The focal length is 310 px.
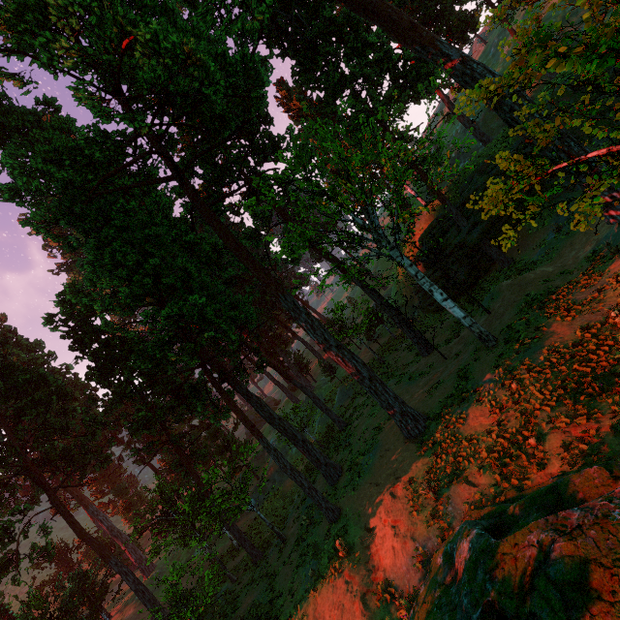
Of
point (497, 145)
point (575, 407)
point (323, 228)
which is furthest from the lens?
point (323, 228)

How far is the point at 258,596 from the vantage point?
1872 centimetres

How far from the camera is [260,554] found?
78.9 ft

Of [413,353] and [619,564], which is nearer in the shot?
[619,564]

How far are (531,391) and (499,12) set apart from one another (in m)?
12.7

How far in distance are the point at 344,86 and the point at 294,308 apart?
18.6 metres

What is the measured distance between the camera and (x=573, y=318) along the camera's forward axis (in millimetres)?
14469

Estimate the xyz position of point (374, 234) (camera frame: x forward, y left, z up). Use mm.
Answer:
(18203, -3783, 4409)

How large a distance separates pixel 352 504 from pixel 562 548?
1468 centimetres

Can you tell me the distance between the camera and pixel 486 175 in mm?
26797

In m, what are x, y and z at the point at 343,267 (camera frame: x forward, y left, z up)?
(25.14, -2.71, 3.42)

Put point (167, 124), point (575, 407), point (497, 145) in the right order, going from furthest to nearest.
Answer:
point (497, 145) > point (167, 124) > point (575, 407)

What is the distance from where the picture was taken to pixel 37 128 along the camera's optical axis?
23.4 m

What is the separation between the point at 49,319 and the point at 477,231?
33.9 meters

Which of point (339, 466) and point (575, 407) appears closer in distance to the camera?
point (575, 407)

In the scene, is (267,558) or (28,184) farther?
(267,558)

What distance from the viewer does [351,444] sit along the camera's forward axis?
875 inches

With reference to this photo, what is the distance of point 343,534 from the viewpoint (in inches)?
622

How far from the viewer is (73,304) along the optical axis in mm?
21750

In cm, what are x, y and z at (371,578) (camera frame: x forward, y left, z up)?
(1254, -249, -1087)

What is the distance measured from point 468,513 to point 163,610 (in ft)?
82.4

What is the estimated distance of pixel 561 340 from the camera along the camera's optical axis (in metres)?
14.0

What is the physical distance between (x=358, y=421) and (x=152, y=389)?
54.4 ft
